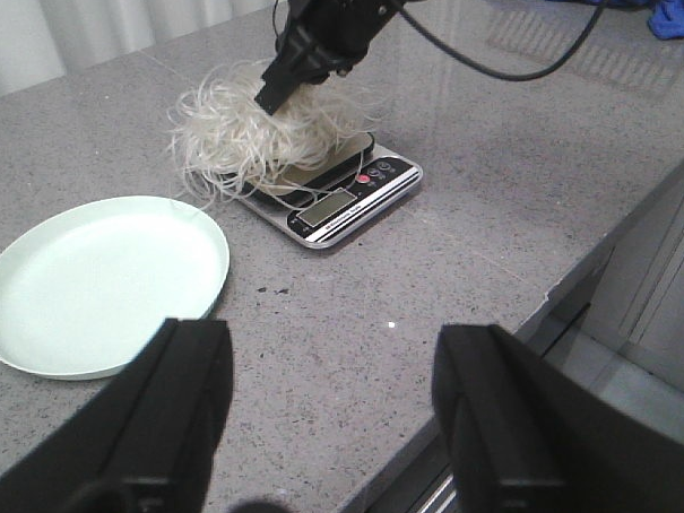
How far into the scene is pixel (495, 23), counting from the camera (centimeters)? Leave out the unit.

81.3

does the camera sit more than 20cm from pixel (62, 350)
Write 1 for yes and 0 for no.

1

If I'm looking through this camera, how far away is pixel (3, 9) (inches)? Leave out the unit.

24.9

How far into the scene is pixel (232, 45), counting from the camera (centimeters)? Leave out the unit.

77.1

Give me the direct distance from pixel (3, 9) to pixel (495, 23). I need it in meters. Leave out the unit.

0.649

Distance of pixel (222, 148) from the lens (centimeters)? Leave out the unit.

46.0

